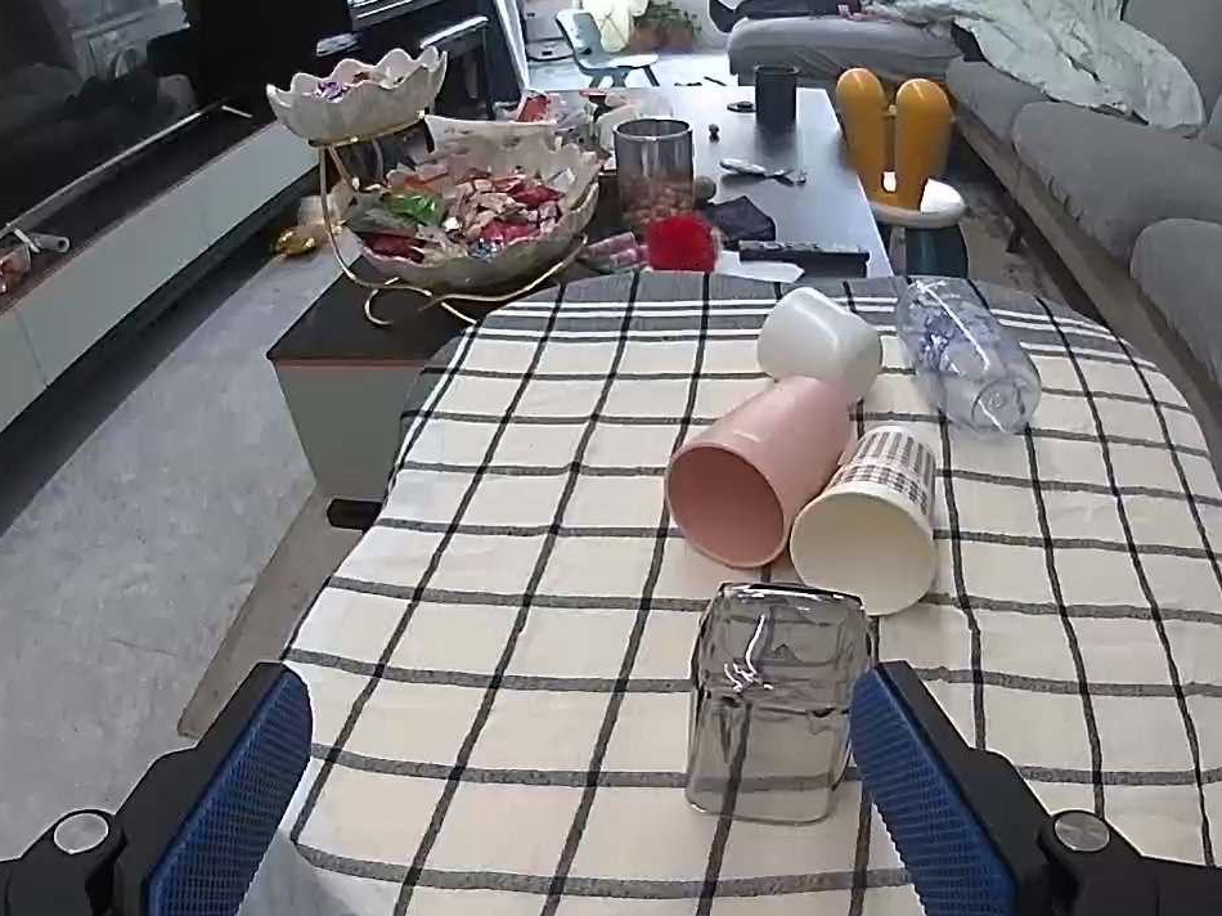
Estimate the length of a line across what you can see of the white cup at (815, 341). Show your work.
Real size ≈ 8.2 cm
Edge pixels: (763, 323), (880, 364)
Size in pixels = sqrt((880 - 763)^2 + (364 - 323)^2) = 124 px
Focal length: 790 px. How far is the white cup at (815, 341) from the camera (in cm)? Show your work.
Depth = focal length * real size / size in pixels = 790 * 8.2 / 124 = 52.2 cm
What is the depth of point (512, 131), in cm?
92.3
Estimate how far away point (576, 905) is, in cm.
27.8
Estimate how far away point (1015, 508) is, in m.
0.42
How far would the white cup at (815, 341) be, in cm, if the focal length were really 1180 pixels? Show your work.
Depth = focal length * real size / size in pixels = 1180 * 8.2 / 124 = 78.0 cm
